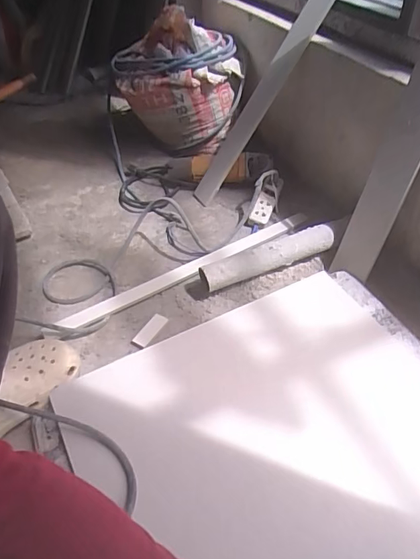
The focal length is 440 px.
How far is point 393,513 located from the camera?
52.5 cm

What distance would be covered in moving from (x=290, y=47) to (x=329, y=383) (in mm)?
638

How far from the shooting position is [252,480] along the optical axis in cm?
56.7

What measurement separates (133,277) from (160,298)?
0.09 m

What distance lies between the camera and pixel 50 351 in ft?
2.21

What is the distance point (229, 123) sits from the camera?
3.412 ft

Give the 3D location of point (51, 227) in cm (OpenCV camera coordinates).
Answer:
(-33.8, -11.1, 93.5)

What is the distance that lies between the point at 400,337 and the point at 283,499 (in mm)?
325

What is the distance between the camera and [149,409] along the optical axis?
0.64 m

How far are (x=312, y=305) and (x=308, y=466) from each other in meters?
0.28

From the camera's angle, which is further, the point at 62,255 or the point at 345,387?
the point at 62,255

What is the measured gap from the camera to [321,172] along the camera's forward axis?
98.7cm

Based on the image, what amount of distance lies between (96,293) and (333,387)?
1.463ft

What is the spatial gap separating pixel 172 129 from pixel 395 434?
2.701 feet

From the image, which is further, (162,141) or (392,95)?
(162,141)

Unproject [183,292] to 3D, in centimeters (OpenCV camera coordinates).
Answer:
(-5.0, 2.5, 81.9)

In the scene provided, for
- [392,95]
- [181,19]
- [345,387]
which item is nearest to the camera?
[345,387]

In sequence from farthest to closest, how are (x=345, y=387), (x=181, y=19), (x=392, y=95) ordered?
1. (x=181, y=19)
2. (x=392, y=95)
3. (x=345, y=387)

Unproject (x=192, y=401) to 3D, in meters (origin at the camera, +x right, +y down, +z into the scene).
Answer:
(-0.025, 0.181, 0.646)

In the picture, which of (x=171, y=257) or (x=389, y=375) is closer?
(x=389, y=375)

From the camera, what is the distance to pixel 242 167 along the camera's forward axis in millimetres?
970

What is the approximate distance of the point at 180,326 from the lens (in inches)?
30.18

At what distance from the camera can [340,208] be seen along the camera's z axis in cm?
93.5
